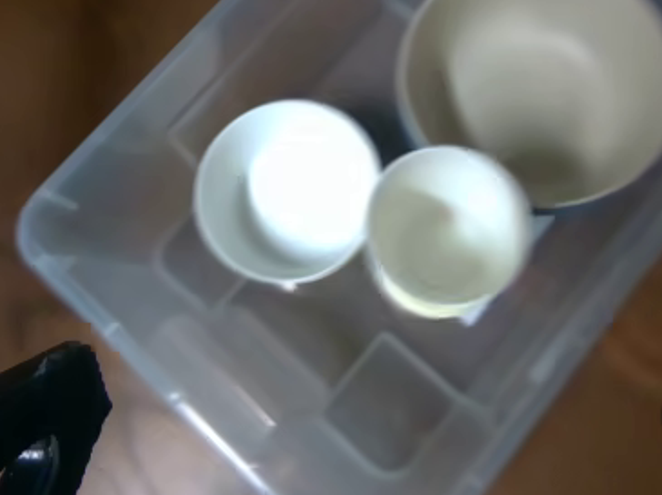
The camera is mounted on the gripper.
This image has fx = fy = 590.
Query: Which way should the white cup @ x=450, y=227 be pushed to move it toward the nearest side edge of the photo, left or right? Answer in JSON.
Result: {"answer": "right"}
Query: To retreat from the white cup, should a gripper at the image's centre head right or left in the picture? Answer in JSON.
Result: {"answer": "left"}
